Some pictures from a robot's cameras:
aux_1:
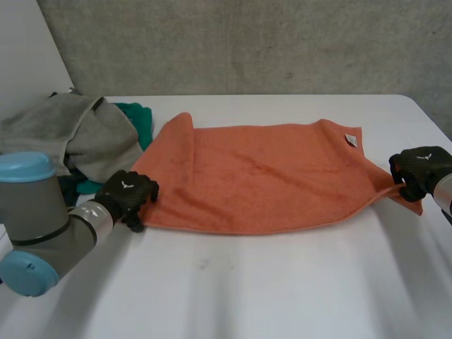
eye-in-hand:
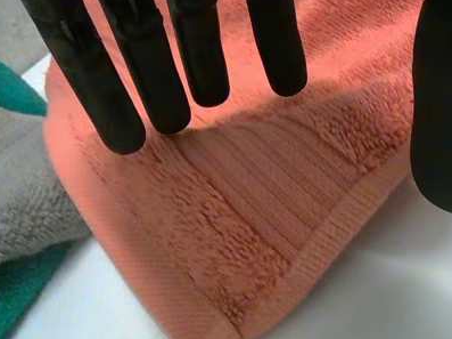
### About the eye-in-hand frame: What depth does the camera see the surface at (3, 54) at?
58.9 cm

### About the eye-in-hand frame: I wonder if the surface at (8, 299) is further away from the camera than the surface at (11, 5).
no

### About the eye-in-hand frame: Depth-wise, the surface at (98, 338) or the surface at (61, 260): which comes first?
the surface at (98, 338)

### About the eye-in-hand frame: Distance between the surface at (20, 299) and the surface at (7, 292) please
0.6 cm

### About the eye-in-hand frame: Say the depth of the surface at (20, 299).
18.7 cm

